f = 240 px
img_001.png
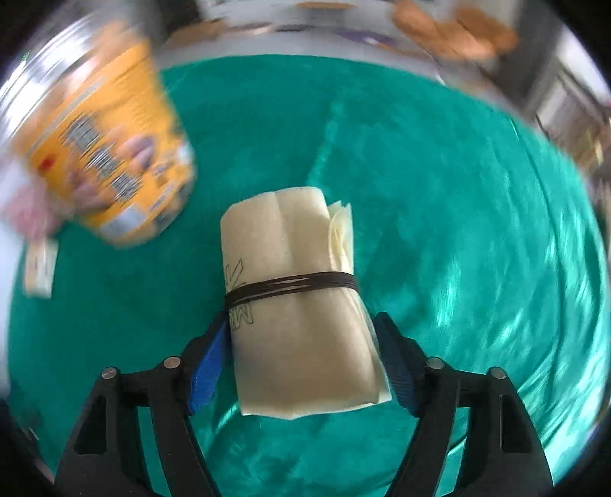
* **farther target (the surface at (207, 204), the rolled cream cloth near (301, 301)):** The surface at (207, 204).
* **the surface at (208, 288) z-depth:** 15.1 cm.
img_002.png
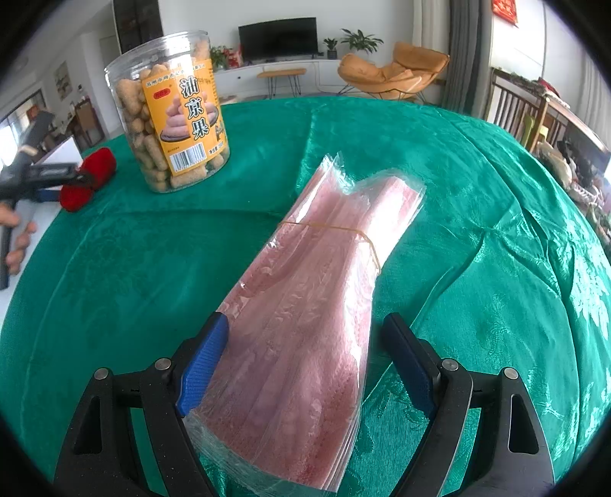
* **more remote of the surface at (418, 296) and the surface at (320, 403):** The surface at (418, 296).
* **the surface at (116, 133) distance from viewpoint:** 254.3 cm.
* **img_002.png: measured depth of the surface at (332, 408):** 8.4 cm.
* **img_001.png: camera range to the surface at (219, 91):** 24.0 cm.
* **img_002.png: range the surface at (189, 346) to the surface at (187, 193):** 17.3 cm.
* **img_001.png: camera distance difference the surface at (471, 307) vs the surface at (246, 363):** 3.4 cm.
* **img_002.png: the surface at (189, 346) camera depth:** 7.8 cm.
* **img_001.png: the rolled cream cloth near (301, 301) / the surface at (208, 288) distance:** 8.1 cm.
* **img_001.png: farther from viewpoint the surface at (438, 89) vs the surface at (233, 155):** The surface at (438, 89).
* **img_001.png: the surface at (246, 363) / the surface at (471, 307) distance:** 15.5 cm.
